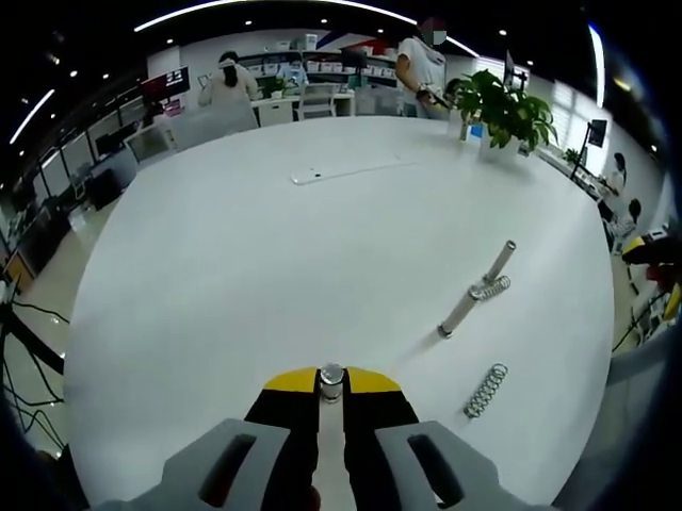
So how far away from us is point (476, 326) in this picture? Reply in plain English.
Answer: The distance between the lens and point (476, 326) is 17.9 centimeters.
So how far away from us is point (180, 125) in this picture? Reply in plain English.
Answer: The distance between the lens and point (180, 125) is 67.6 centimeters.
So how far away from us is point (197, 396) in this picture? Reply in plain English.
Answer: The distance between the lens and point (197, 396) is 13.3 centimeters.
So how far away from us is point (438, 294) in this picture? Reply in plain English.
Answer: The distance between the lens and point (438, 294) is 20.6 centimeters.
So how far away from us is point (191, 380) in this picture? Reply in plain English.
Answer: The distance between the lens and point (191, 380) is 14.2 centimeters.
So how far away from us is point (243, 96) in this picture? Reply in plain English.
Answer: The distance between the lens and point (243, 96) is 160.9 centimeters.
